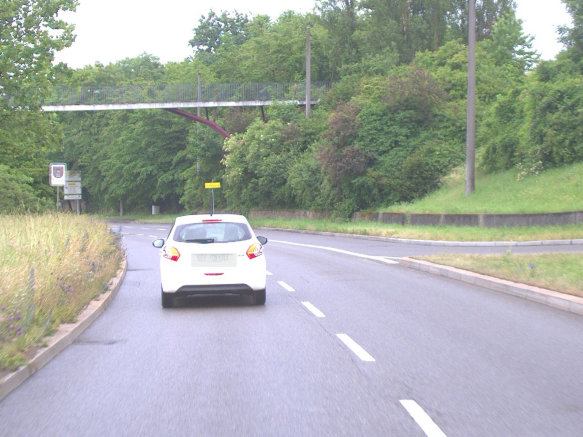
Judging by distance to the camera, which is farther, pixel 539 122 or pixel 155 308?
pixel 539 122

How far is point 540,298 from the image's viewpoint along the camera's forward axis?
72.4ft

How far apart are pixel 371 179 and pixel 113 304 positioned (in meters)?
45.1

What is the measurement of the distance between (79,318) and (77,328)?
0.17 meters

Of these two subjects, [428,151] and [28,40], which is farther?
[428,151]

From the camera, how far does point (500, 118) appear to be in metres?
61.0

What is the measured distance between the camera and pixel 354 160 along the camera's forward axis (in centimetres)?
6748

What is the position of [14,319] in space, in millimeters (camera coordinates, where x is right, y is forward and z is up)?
(-2696, 14105, -982)

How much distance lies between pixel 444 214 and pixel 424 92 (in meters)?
14.0

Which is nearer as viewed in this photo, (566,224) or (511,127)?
(566,224)

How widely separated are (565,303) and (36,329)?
8624mm

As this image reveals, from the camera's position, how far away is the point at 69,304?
55.7 feet

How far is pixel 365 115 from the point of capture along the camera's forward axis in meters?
69.0

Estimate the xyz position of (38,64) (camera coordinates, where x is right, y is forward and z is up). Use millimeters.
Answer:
(-6849, 39196, 4136)

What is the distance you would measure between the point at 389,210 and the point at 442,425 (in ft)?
180

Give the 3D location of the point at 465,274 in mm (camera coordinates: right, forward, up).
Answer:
(3431, 28501, -1087)

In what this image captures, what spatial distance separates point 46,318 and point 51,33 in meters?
26.3

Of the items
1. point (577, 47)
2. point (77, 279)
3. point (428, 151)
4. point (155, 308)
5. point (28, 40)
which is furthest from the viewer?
point (428, 151)

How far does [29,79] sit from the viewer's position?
3825 centimetres

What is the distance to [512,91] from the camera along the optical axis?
71729 millimetres

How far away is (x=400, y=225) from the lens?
55.4 meters

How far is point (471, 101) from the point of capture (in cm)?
6841

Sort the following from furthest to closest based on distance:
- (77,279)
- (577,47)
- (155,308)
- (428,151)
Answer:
(428,151), (577,47), (155,308), (77,279)
